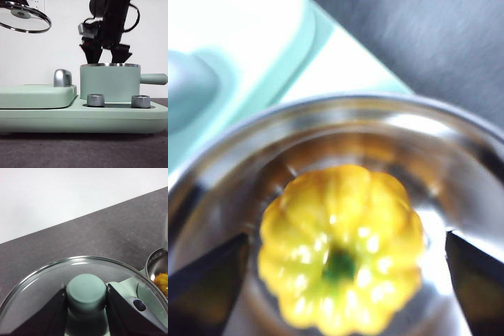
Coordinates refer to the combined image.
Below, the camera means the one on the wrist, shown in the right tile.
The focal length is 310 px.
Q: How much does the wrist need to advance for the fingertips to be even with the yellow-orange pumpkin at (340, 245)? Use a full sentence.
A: Projected onto the approach axis, the distance from the fingertips to the yellow-orange pumpkin at (340, 245) comes to 0.5 centimetres.
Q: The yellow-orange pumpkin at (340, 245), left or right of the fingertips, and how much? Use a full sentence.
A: To be in line with the yellow-orange pumpkin at (340, 245), the fingertips should slide 0.3 centimetres to the left.
